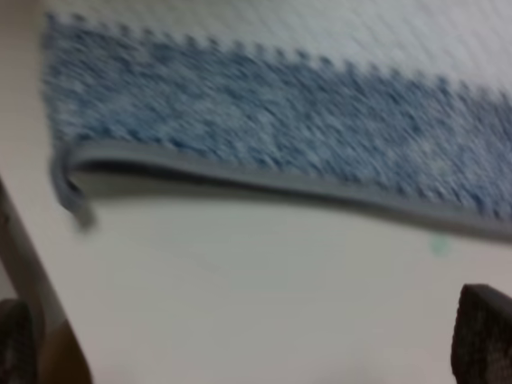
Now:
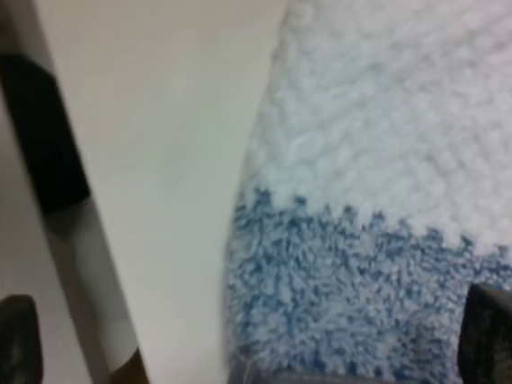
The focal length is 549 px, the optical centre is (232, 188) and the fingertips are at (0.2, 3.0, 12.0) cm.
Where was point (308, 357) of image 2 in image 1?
[100, 127]
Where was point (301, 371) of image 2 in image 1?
[94, 136]
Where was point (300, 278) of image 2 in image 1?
[91, 78]
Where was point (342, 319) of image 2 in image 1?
[128, 105]
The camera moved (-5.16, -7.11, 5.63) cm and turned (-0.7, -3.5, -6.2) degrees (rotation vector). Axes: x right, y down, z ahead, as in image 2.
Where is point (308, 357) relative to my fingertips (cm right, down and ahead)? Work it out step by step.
In image 1: (100, 127)
Lens distortion: small
Corrected for the turn = (100, 127) rotated by (0.7, 3.5, 6.2) degrees = (142, 109)
Parallax in y = 109 − 357 = -248 px
Pixels from centre = 109 − 188 = -79 px
Depth = (focal length × move down − pixels from centre × move ahead) / parallax = (549 × (-7.11) − (-79) × 5.63) / (-248) = (-3903.39 − (-444.77)) / (-248) = -3458.62 / (-248) = 13.9 cm
Right of the camera = (x − centre x) × depth / focal length = (308 − 232) × 13.9 / 549 = 1.9 cm
Down from the camera = (y − centre y) × depth / focal length = (357 − 188) × 13.9 / 549 = 4.3 cm
Offset = (right, down, depth) − fingertips = (1.9, 4.3, 13.9) − (0.2, 3.0, 12.0) = (1.7, 1.3, 1.9) cm
Between the fingers? no
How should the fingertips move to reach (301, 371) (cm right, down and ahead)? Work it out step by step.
In image 1: (94, 136)
Lens distortion: small
Corrected for the turn = (94, 136) rotated by (0.7, 3.5, 6.2) degrees = (136, 117)
Parallax in y = 117 − 371 = -254 px
Pixels from centre = 117 − 188 = -71 px
Depth = (focal length × move down − pixels from centre × move ahead) / parallax = (549 × (-7.11) − (-71) × 5.63) / (-254) = (-3903.39 − (-399.73)) / (-254) = -3503.66 / (-254) = 13.8 cm
Right of the camera = (x − centre x) × depth / focal length = (301 − 232) × 13.8 / 549 = 1.7 cm
Down from the camera = (y − centre y) × depth / focal length = (371 − 188) × 13.8 / 549 = 4.6 cm
Offset = (right, down, depth) − fingertips = (1.7, 4.6, 13.8) − (0.2, 3.0, 12.0) = (1.5, 1.6, 1.8) cm
Between the fingers? no
